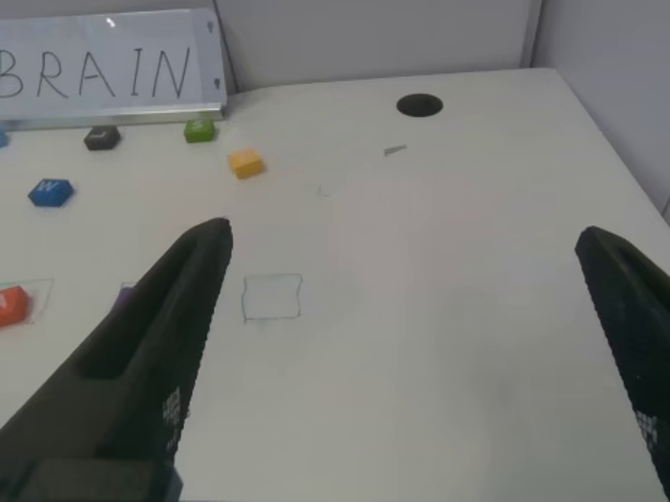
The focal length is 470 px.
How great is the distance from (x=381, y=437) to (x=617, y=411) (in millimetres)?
158

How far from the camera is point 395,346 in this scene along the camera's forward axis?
1.154ft

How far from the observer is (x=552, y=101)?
1.882 feet

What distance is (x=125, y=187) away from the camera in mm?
529

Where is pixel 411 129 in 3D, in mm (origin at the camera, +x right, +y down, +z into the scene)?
(92, -145, 559)

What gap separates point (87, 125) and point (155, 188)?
0.613 ft

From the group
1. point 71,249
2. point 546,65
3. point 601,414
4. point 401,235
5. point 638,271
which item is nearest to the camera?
point 638,271

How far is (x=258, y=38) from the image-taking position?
0.62 meters

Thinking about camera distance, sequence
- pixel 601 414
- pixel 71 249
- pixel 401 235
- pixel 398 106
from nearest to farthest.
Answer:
pixel 601 414 → pixel 401 235 → pixel 71 249 → pixel 398 106

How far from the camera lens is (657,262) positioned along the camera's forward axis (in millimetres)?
379

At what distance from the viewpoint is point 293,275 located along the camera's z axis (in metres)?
0.41

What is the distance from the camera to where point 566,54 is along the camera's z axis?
59.6 cm

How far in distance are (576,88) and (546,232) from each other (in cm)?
27.8

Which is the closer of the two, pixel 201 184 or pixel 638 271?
pixel 638 271

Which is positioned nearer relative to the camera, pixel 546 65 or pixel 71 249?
pixel 71 249

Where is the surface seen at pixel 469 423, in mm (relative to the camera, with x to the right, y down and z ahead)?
(89, 114, 303)

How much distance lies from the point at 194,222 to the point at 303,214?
0.355 feet

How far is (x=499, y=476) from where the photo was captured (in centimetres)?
27.7

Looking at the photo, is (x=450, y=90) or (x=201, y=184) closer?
(x=201, y=184)

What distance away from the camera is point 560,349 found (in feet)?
1.09

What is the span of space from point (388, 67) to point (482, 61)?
133 millimetres

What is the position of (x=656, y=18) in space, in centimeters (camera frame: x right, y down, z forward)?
(30.3, -22.0, 42.2)

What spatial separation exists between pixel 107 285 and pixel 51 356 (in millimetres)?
74
